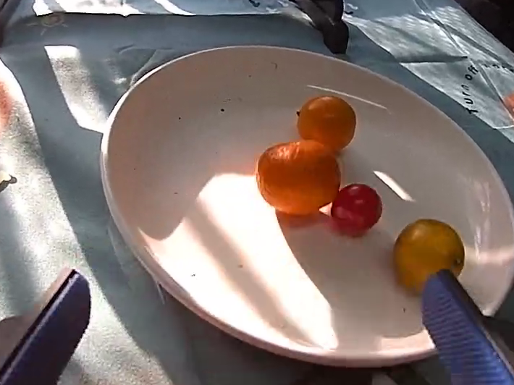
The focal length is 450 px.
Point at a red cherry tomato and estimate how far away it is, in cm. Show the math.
Location: (356, 208)
Edges: (335, 229), (374, 190)
Apparent size = sqrt((374 - 335)^2 + (229 - 190)^2) = 55 px
Real size ≈ 3.1 cm
Depth = focal length * real size / apparent size = 450 * 3.1 / 55 = 25.4 cm
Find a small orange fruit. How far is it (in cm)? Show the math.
Location: (327, 123)
Edges: (299, 109), (354, 132)
Apparent size = sqrt((354 - 299)^2 + (132 - 109)^2) = 60 px
Real size ≈ 4.0 cm
Depth = focal length * real size / apparent size = 450 * 4.0 / 60 = 30.0 cm
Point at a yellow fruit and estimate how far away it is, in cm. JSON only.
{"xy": [428, 255], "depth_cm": 21.4}
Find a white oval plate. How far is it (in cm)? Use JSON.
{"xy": [182, 140], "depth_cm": 28.4}
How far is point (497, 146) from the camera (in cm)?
34.6
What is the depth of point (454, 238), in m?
0.217
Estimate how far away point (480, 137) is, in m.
0.355
